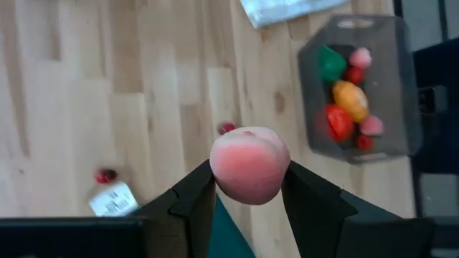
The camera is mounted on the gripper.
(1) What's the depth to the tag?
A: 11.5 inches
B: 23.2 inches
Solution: A: 11.5 inches
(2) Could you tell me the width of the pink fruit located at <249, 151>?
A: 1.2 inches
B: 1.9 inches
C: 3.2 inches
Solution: A: 1.2 inches
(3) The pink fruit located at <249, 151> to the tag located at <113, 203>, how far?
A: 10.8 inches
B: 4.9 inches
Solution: A: 10.8 inches
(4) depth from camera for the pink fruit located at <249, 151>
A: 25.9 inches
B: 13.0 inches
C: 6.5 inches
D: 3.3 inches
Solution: D: 3.3 inches
